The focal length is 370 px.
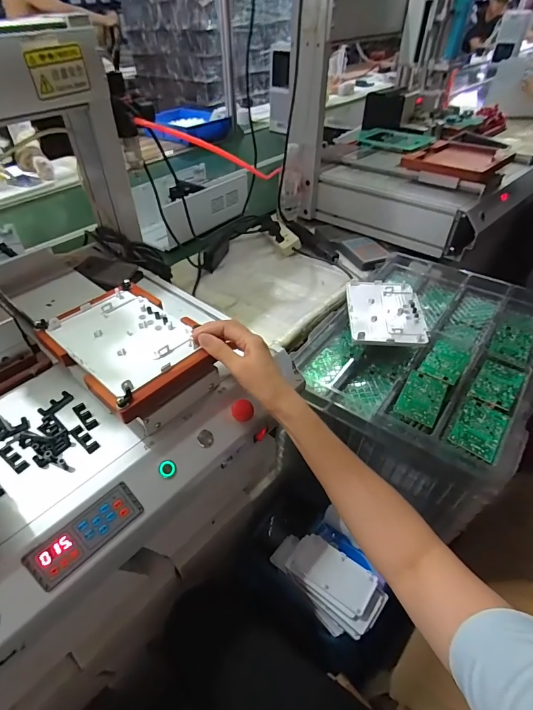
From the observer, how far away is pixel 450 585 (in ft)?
1.122

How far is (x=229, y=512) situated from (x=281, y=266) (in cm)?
63.8

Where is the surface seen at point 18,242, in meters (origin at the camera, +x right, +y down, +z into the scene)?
(-0.663, -0.294, 0.982)

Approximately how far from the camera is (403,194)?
1013mm

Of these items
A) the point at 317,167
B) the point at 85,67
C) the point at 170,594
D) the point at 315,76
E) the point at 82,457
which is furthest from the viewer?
the point at 317,167

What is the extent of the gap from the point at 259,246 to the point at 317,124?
320mm

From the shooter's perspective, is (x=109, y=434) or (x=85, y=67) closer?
(x=109, y=434)

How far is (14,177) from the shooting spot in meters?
1.496

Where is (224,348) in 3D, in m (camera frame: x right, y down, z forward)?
(-0.053, -0.005, 0.452)

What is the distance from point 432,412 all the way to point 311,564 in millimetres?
331

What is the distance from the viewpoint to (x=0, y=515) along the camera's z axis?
36.2 centimetres

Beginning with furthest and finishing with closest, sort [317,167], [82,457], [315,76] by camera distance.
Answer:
[317,167], [315,76], [82,457]

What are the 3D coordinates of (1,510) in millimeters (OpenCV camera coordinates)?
(-282, 165, 367)

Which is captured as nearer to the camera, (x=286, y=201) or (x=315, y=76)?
(x=315, y=76)

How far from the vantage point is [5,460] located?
40.4cm

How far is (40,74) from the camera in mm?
509

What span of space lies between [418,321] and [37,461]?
0.631m

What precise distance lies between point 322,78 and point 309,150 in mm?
144

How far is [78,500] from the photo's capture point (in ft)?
1.240

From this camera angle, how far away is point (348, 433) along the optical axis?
2.110 ft

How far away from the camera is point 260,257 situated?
106.4 centimetres

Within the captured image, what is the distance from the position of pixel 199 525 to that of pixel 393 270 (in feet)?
2.350

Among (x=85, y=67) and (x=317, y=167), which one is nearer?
(x=85, y=67)
